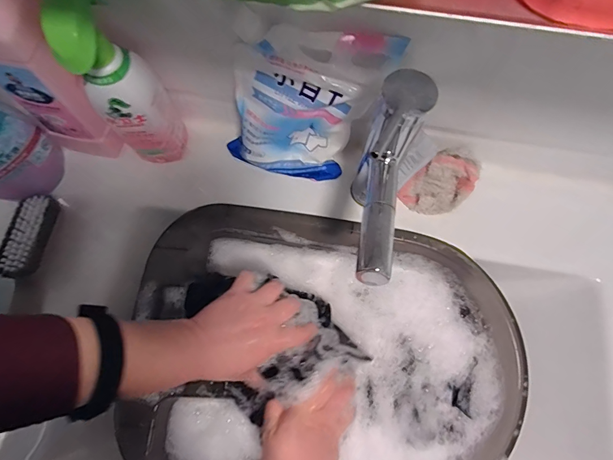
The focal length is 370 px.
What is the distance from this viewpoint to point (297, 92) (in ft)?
1.312

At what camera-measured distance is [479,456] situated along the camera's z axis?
435mm

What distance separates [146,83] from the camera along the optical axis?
15.06 inches

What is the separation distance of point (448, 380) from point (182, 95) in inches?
19.65

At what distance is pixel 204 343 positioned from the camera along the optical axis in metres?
0.365

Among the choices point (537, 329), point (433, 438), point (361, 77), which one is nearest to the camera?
point (361, 77)

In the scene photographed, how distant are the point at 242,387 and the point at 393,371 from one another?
0.622ft

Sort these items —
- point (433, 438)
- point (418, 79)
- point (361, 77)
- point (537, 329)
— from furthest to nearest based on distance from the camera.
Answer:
point (537, 329) → point (433, 438) → point (361, 77) → point (418, 79)

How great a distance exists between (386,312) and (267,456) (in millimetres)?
232

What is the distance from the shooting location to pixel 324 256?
51.2 cm

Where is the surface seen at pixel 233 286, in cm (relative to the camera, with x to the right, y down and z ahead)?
(-8.1, 6.3, 40.9)

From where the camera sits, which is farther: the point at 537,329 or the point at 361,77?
the point at 537,329

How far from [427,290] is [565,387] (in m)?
0.193

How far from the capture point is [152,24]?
15.27 inches

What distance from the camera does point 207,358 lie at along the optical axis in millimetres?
368

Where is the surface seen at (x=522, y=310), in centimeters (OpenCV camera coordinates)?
(29.8, 11.1, 50.8)

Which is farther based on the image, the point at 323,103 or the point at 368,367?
the point at 368,367

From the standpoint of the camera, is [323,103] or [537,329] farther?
[537,329]

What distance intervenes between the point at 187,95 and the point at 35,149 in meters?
0.188

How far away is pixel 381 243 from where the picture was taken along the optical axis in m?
0.315

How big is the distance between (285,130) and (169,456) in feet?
1.298

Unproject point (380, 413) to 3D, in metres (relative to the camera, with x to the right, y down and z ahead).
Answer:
(0.089, 0.220, 0.441)

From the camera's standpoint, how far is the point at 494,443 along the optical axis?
1.427 ft
